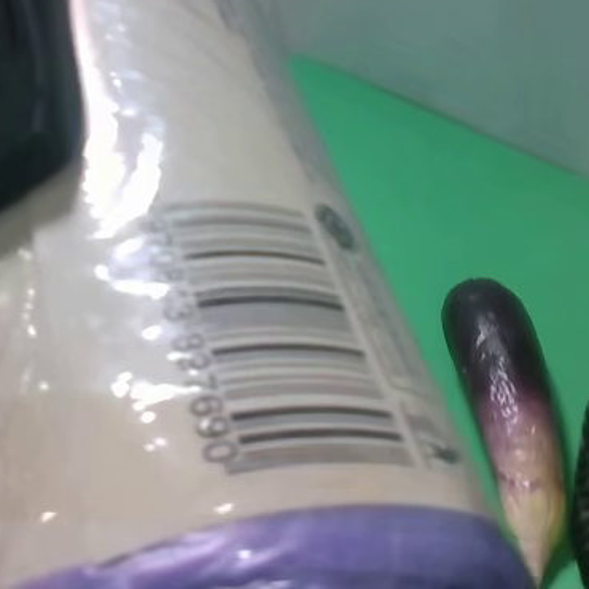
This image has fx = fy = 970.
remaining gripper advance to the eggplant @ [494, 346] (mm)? roughly 307 mm
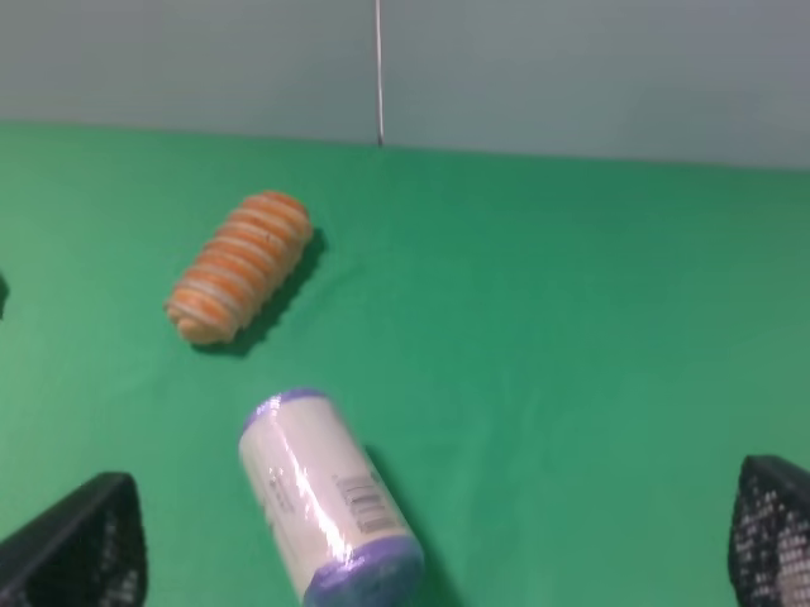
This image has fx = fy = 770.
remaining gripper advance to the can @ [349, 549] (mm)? roughly 188 mm
